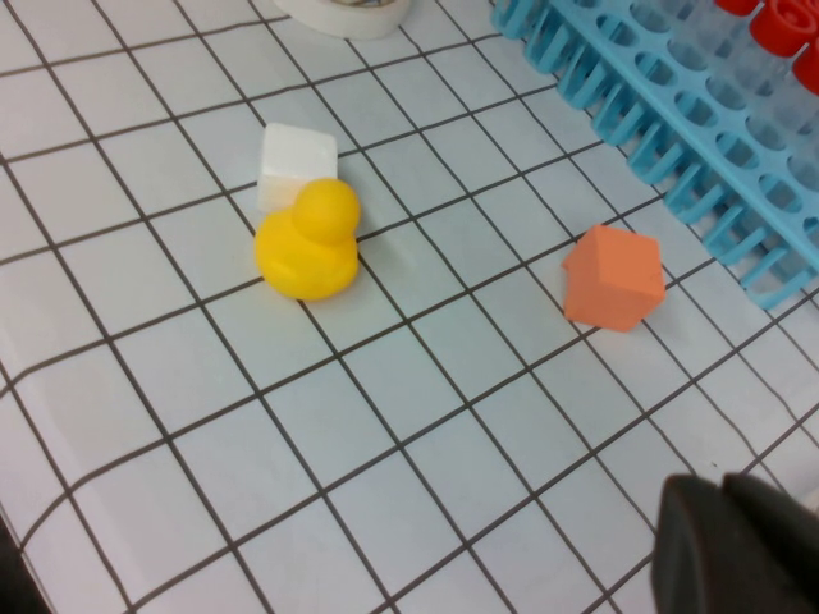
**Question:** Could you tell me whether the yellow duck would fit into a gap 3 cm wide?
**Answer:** no

